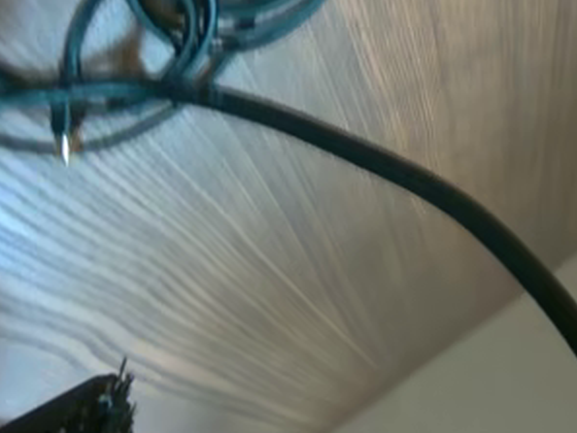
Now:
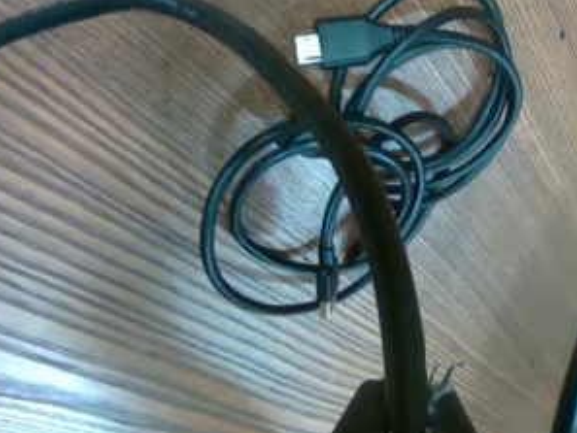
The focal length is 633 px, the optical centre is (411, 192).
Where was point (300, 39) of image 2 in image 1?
out of view
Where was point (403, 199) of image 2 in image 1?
[185, 37]
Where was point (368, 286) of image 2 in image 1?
[137, 144]
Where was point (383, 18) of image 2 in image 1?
out of view
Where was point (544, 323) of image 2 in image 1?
[340, 232]
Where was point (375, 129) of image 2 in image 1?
out of view
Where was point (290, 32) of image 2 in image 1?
out of view
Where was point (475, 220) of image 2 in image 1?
[277, 95]
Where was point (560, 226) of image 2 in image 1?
[372, 127]
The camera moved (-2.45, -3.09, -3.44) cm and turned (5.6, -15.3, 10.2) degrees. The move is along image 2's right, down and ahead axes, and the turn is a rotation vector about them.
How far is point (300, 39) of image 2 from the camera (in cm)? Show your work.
Match in image 1: out of view, so can't triangulate
Depth by eye ≈ 26.2 cm
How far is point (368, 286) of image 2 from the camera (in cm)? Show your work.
Match in image 1: (137, 144)
Lens distortion: small
Corrected for the turn = (137, 144) rotated by (-5.6, 15.3, -10.2) degrees = (322, 239)
Parallax in y = 239 − 286 = -47 px
Pixels from centre = 239 − 192 = 47 px
Depth = (focal length × move down − pixels from centre × move ahead) ÷ parallax = (633 × (-3.09) − 47 × (-3.44)) ÷ (-47) = (-1955.97 − (-161.68)) ÷ (-47) = -1794.29 ÷ (-47) = 38.2 cm
